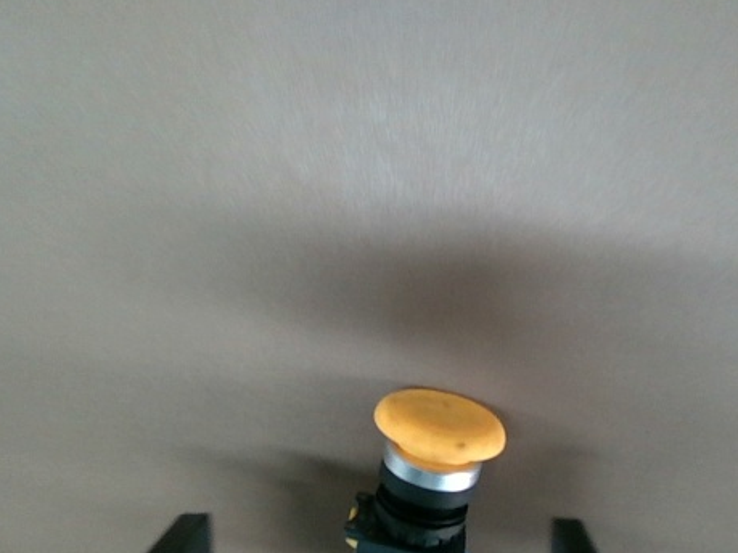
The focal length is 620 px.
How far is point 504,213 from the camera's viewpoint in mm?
188

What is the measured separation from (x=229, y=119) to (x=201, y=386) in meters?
0.09

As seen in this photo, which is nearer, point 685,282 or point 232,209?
point 685,282

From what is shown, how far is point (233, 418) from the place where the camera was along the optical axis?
0.21 meters

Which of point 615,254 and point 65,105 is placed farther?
point 65,105

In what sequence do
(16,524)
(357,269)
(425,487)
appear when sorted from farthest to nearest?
1. (16,524)
2. (357,269)
3. (425,487)

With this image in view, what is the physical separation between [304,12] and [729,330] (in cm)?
16.1

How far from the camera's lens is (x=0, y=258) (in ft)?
0.71

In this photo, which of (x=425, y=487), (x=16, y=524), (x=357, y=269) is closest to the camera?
(x=425, y=487)

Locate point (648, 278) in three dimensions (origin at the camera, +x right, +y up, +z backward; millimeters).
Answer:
(85, -1, -183)

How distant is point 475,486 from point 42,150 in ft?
0.57

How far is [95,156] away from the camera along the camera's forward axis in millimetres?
207

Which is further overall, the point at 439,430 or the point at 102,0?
the point at 102,0

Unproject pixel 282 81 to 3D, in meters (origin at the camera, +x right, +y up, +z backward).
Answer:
(-0.026, 0.059, -0.195)

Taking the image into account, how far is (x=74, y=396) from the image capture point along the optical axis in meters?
0.22

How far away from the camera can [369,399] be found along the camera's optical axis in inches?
7.93

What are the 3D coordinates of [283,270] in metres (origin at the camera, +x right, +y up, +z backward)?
(-0.027, 0.002, -0.201)

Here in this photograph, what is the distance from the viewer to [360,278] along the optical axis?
0.20 meters

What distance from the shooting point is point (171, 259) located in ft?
0.68

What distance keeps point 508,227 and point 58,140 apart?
145 millimetres

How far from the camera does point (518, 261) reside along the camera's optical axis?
0.19 meters

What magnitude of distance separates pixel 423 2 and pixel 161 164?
9.5 cm

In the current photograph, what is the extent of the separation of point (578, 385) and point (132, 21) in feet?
0.58
